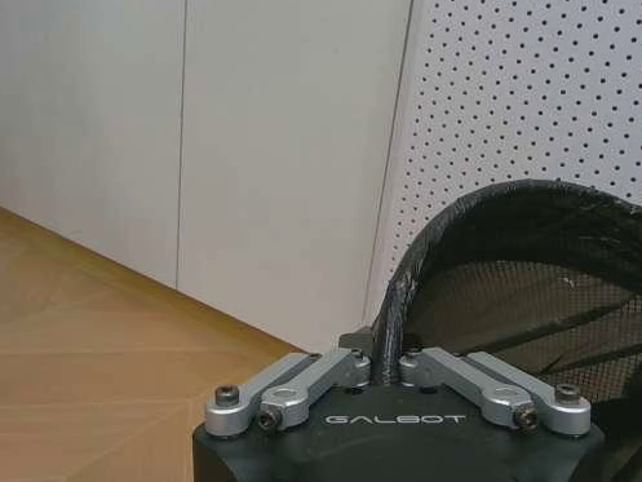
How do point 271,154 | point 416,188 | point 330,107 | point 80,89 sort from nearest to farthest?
point 416,188 → point 330,107 → point 271,154 → point 80,89

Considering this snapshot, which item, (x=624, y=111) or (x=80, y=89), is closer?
(x=624, y=111)

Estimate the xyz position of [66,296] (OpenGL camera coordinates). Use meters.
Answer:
(-0.524, -0.115, -1.086)

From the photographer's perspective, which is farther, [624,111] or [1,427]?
[1,427]

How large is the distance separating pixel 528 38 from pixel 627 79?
4.27 inches

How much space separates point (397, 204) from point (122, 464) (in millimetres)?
497

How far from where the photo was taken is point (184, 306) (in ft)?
3.492

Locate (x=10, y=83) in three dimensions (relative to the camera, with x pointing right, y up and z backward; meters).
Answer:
(-0.698, 0.356, -1.177)

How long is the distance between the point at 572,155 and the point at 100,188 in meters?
0.902

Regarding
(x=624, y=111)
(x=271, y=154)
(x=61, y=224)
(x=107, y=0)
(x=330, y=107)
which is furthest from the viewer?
(x=61, y=224)

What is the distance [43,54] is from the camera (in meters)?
1.079

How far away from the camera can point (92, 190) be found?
1.083 metres

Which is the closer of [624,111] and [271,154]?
[624,111]

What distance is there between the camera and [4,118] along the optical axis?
1224 millimetres

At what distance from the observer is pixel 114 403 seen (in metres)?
0.799

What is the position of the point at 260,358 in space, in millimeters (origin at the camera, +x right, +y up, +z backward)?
(-108, -211, -931)

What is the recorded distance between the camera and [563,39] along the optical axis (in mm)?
505

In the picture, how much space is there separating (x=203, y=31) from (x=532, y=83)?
532 mm

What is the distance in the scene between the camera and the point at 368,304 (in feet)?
2.413

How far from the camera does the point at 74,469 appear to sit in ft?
2.218

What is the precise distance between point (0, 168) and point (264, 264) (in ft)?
2.750

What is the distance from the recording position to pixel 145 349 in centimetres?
93.7

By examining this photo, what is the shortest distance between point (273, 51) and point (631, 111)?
488 millimetres
